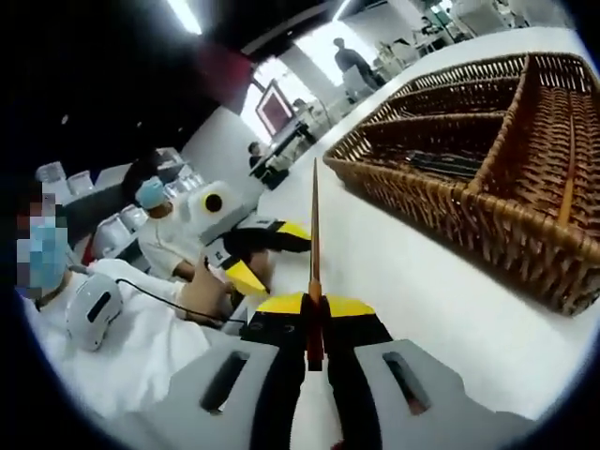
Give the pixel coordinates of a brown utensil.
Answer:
(566, 202)

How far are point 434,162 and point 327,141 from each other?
524mm

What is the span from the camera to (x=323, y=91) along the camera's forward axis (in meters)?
3.680

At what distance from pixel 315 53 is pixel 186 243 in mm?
4436

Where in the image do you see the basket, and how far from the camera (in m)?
(469, 197), 0.067 m

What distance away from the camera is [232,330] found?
0.433 metres

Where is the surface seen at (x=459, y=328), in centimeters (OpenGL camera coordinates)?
(8.1, -6.5, -7.1)

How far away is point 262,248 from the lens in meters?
0.246

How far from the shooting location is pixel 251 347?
0.061 m

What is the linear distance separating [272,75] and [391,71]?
2455 millimetres

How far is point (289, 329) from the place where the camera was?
7.4cm

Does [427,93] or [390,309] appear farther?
[427,93]

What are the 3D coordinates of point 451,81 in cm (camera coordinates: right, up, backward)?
(22.5, 20.6, -21.0)

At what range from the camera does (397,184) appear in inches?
5.12

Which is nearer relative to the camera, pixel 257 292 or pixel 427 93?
pixel 257 292

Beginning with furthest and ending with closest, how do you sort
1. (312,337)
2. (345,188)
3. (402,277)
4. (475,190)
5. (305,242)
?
(345,188) → (305,242) → (402,277) → (312,337) → (475,190)

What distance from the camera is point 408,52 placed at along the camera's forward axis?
2.531 m

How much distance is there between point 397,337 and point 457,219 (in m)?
0.078

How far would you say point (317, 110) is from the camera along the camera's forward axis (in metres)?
2.522
